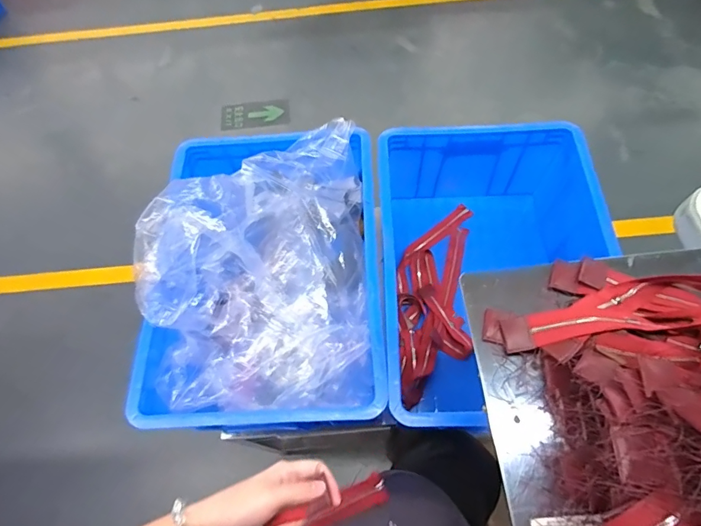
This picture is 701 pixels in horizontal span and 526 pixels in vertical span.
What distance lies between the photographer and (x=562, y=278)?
0.437 meters

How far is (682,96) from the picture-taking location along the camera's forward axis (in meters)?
1.679

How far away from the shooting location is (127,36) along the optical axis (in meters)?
2.030

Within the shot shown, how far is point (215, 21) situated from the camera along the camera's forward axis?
2.108 meters

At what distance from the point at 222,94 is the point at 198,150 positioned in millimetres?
1513

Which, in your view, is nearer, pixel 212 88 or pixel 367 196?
pixel 367 196

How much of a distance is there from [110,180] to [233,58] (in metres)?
0.906

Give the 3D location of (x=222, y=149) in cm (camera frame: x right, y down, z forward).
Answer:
(-25.1, -22.1, 82.8)

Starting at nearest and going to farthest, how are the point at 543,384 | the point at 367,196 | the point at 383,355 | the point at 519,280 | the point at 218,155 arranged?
the point at 543,384 < the point at 519,280 < the point at 383,355 < the point at 367,196 < the point at 218,155

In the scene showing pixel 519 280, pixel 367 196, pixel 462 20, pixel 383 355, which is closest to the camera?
pixel 519 280

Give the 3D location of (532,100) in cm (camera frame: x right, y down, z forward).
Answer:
(78.2, -69.8, 182.6)

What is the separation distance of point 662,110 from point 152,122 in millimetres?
2277

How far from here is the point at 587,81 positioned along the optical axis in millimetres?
1805

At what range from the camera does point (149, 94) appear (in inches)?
82.61

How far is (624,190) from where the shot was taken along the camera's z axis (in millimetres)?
1513

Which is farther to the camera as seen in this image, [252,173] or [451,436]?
[252,173]

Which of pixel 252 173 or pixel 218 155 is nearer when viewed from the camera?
pixel 252 173

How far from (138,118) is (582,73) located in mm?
2082

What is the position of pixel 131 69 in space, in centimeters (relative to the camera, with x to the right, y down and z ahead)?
(-106.4, -93.9, 205.9)

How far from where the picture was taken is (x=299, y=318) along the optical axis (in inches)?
29.45

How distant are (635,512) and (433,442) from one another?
0.429m

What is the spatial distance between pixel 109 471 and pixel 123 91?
1703 millimetres

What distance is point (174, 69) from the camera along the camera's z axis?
2088 mm
